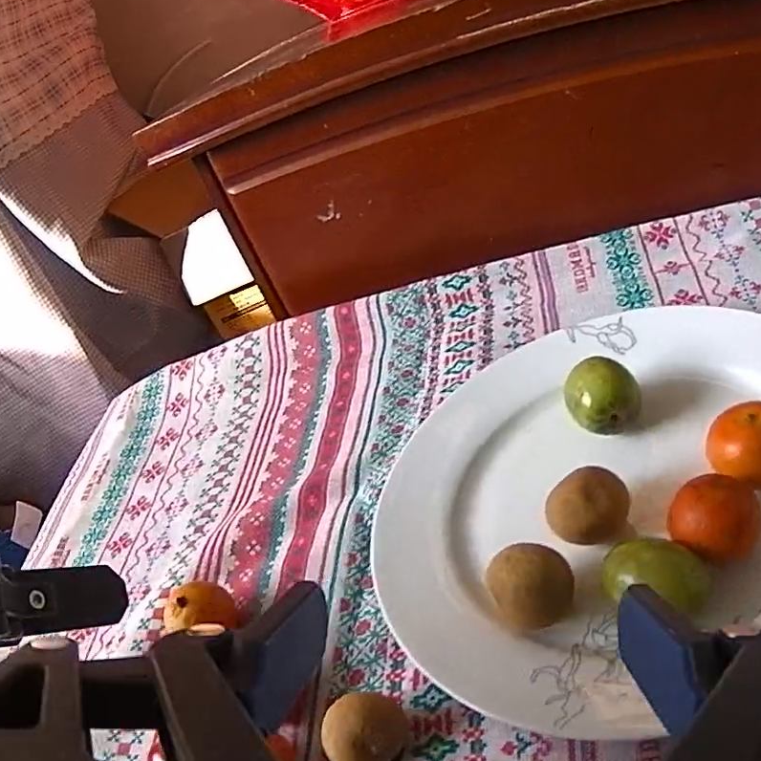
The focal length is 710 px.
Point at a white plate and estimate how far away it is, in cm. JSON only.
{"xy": [466, 492], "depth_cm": 28.8}
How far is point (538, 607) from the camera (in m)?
0.219
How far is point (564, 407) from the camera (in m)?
0.307
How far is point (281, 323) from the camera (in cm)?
42.5
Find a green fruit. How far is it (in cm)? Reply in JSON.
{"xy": [603, 397], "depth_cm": 27.1}
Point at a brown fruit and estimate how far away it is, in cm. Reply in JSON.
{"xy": [587, 505], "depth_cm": 23.5}
